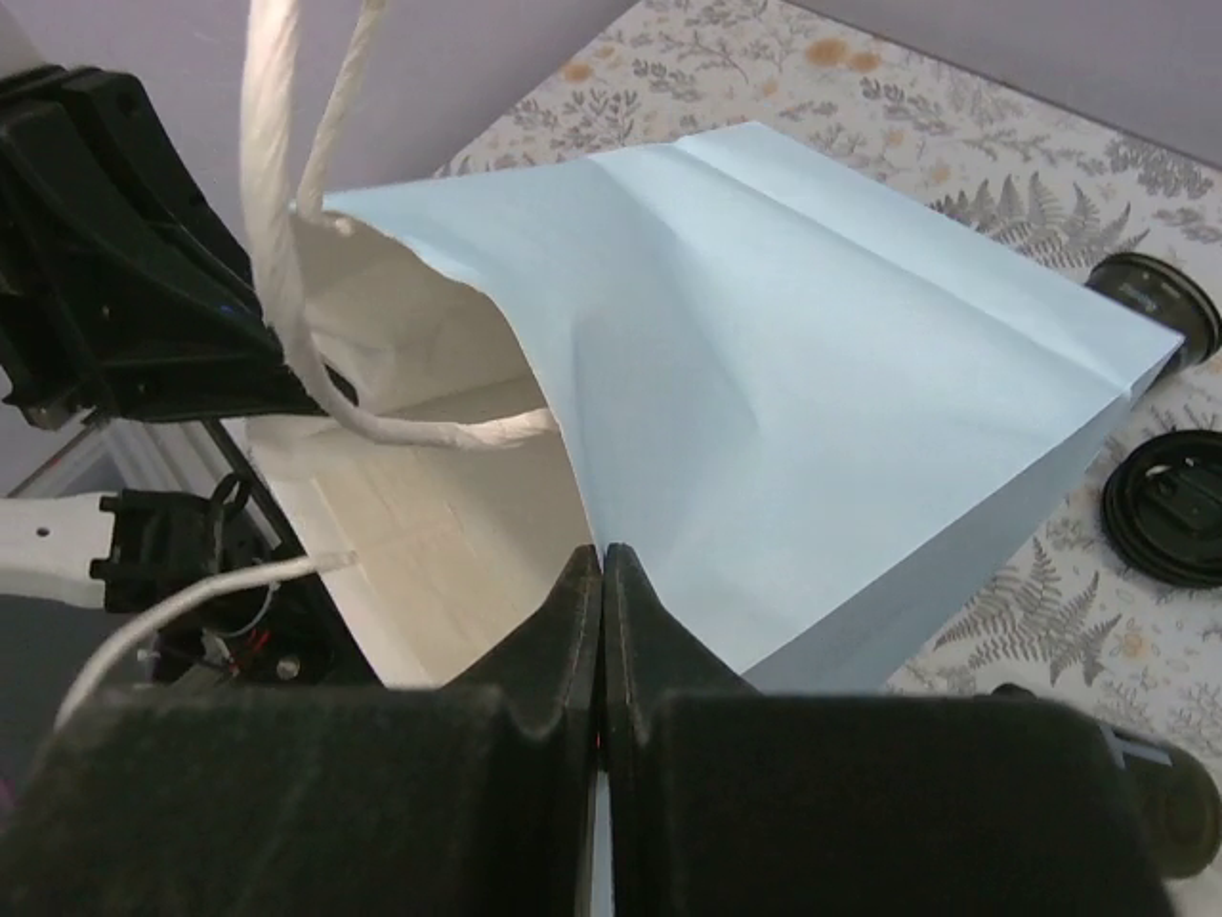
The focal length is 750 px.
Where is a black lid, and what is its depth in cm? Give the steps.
Location: (1159, 511)
Edge pixels: (1161, 436), (1161, 579)
Size in pixels = 579 − 436 = 143 px
Physical size ≈ 8.5 cm
Depth = focal length × physical size ÷ size in pixels = 750 × 8.5 ÷ 143 = 44.6 cm
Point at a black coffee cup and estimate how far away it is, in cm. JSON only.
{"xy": [1152, 287], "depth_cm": 44.6}
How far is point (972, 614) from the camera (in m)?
0.470
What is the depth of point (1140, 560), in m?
0.433
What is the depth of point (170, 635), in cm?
60.3
